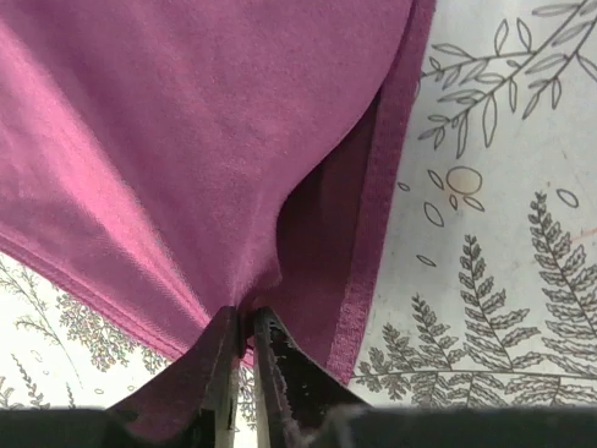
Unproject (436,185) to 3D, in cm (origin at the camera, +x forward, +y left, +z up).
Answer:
(13.4, -3.3, 0.9)

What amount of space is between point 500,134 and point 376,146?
0.030 m

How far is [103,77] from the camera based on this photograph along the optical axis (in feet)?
0.613

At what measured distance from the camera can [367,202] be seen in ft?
0.474

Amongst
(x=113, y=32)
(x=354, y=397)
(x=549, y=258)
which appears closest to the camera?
(x=354, y=397)

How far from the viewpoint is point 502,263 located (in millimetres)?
130

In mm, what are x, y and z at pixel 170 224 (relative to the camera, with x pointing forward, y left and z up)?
(183, 45, 0)

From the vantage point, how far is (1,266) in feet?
0.776

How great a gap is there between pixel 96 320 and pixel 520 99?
0.170 metres

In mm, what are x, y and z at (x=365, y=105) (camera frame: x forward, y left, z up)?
(141, -17, 30)

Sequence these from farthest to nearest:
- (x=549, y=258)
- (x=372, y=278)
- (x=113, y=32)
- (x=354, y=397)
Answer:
1. (x=113, y=32)
2. (x=372, y=278)
3. (x=549, y=258)
4. (x=354, y=397)

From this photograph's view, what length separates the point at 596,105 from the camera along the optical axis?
0.381 feet

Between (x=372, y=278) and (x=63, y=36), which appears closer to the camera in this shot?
(x=372, y=278)

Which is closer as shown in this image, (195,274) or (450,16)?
(450,16)

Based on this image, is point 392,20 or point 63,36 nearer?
point 392,20

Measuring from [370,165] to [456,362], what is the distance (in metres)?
0.056

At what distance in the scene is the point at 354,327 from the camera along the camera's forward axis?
0.499ft

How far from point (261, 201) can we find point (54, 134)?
0.097 meters

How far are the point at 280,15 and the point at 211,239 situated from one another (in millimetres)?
73

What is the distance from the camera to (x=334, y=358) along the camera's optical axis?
0.157m

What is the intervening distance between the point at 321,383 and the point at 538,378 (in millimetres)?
69

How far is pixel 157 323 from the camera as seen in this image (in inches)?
7.62

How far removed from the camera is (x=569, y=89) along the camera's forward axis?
118 mm
